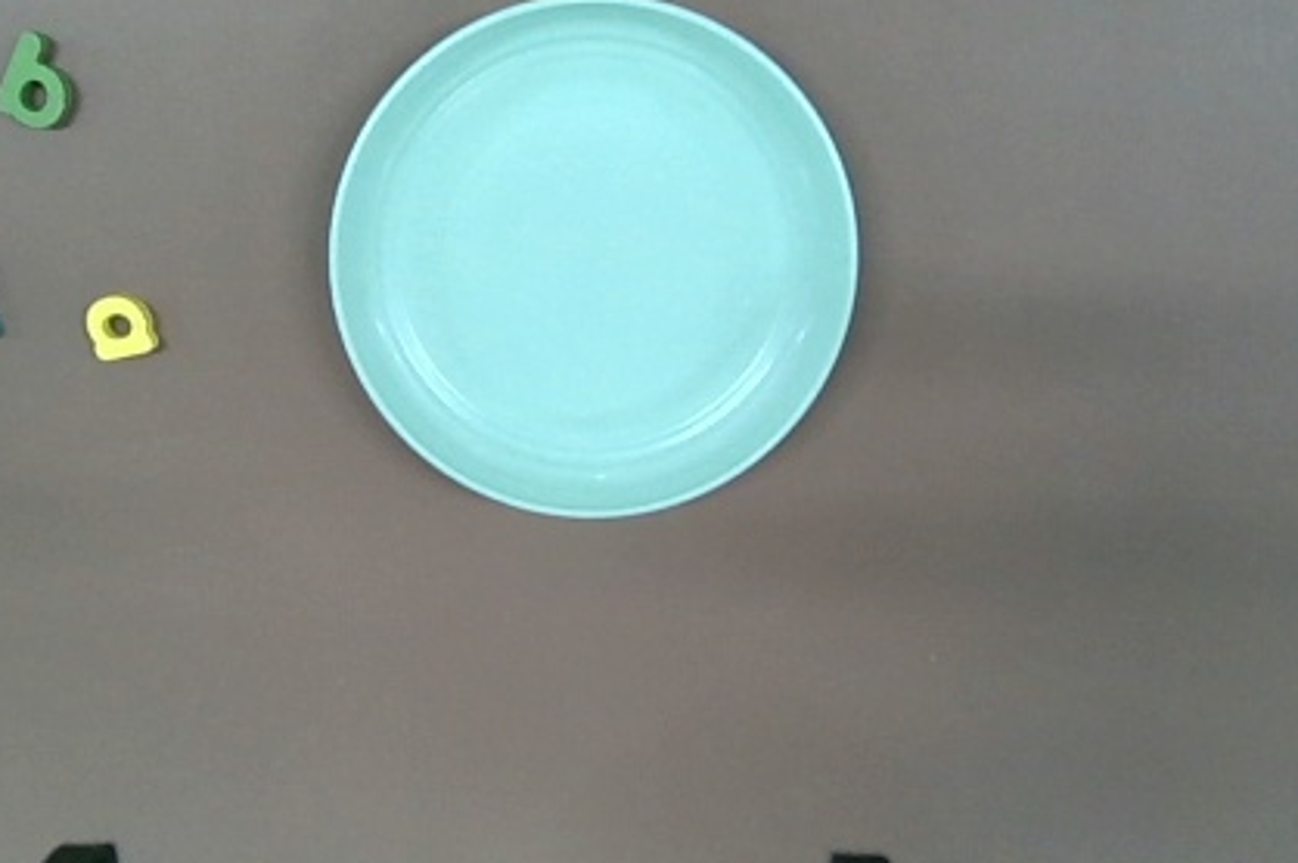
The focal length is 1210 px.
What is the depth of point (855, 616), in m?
0.522
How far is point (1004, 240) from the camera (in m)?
0.470
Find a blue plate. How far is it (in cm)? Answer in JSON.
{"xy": [594, 243], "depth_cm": 47.1}
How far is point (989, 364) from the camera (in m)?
0.486
